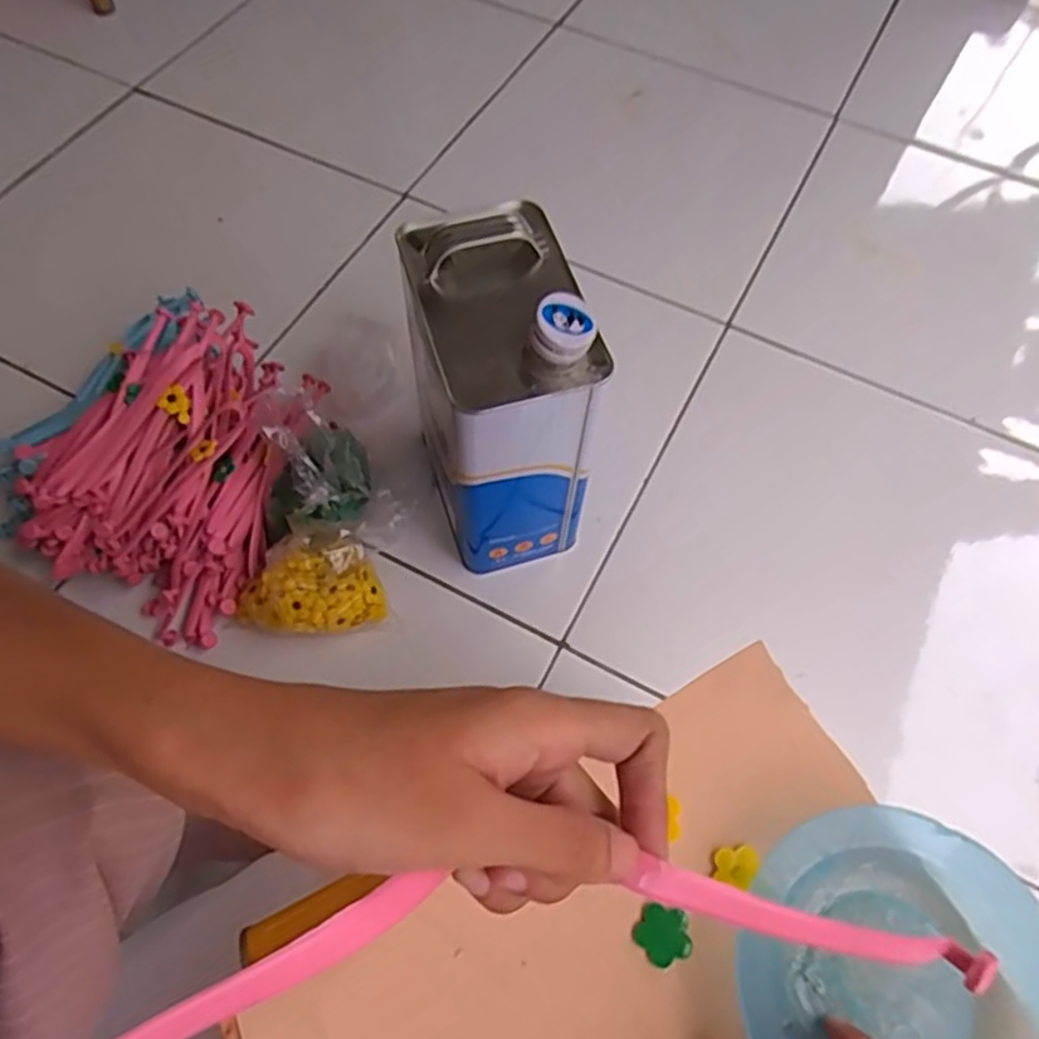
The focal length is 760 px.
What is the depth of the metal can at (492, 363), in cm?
58.5
